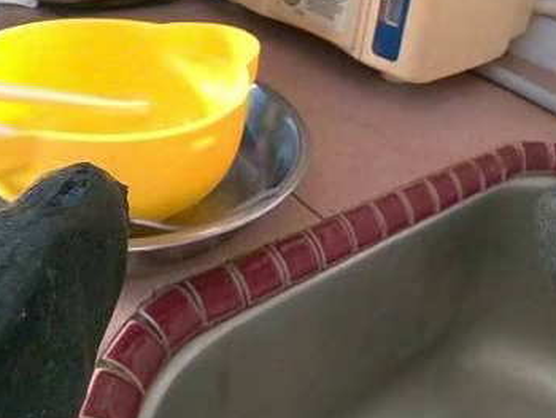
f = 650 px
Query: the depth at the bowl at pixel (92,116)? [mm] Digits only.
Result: 266
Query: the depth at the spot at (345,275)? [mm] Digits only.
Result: 283
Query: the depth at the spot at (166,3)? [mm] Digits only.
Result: 458
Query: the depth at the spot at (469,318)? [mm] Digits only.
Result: 388
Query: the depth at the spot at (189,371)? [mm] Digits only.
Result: 231
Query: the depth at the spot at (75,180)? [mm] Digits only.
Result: 90
